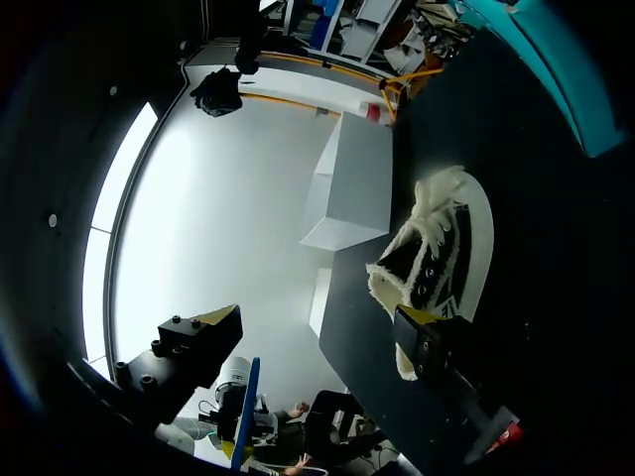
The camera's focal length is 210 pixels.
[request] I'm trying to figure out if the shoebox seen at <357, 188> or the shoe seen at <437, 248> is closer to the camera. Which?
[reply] shoe
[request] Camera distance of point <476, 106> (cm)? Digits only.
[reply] 19.4
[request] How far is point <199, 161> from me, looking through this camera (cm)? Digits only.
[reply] 154.1
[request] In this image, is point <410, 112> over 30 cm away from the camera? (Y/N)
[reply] Y
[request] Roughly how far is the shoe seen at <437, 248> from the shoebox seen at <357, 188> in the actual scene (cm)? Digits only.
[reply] 26.9
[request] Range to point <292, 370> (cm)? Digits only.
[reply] 147.0
